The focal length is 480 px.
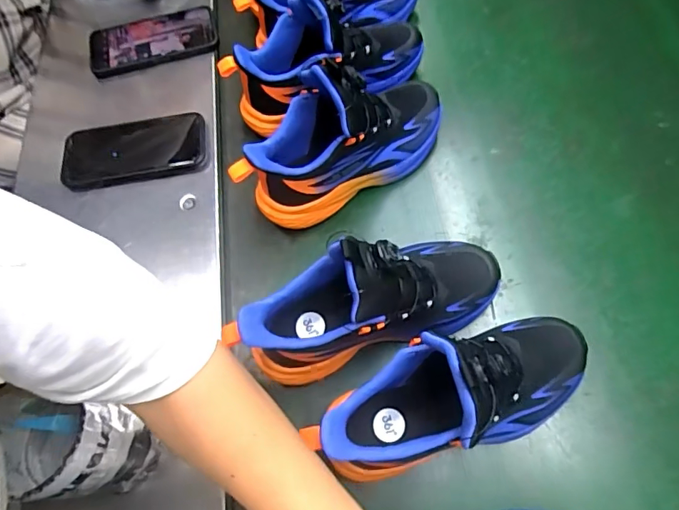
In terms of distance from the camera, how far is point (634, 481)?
0.415 m

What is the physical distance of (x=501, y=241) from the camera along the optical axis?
51.2 cm

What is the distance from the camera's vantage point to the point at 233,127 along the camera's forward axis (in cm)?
62.4

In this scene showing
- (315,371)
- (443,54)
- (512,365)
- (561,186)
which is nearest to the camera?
(512,365)

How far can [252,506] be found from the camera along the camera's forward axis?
0.300 meters

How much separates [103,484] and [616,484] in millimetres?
423

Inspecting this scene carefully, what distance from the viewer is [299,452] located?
31.4 cm

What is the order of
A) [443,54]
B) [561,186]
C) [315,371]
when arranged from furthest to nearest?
1. [443,54]
2. [561,186]
3. [315,371]

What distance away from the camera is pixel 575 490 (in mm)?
421

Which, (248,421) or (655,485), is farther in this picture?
(655,485)

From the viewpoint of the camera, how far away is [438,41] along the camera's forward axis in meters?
0.655

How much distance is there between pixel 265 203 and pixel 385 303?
203 millimetres

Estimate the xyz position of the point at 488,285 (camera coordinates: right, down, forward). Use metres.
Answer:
(0.141, 0.028, 0.450)

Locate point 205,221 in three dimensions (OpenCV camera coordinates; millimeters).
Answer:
(-149, -39, 554)

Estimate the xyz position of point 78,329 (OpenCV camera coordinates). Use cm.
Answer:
(-13.1, 3.7, 25.5)

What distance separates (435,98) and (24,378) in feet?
1.550

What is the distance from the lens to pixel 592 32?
0.637m

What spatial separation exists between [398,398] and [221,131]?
39.6cm

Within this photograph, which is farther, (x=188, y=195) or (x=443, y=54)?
(x=443, y=54)

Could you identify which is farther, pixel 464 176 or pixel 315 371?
pixel 464 176

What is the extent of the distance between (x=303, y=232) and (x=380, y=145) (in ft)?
0.428

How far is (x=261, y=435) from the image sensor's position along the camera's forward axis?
12.01 inches

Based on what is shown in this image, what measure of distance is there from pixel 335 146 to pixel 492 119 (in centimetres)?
23.8
